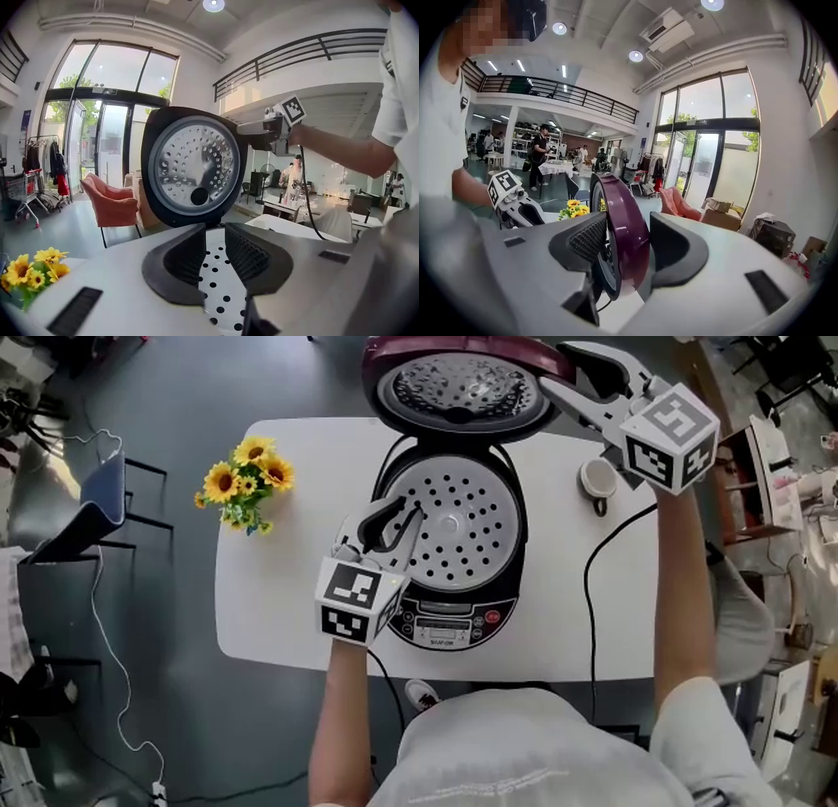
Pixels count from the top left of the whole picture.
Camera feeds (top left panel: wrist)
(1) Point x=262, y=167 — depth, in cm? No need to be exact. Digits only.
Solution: 560
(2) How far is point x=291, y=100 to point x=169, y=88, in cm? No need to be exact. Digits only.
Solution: 361
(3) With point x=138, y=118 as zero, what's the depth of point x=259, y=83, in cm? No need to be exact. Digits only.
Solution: -58
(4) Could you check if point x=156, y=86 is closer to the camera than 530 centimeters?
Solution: yep
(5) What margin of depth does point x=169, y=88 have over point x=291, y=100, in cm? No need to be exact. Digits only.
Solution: 254
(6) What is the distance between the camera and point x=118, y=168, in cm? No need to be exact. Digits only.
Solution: 228
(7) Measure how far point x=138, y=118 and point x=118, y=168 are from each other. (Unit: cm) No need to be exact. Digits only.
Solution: 134
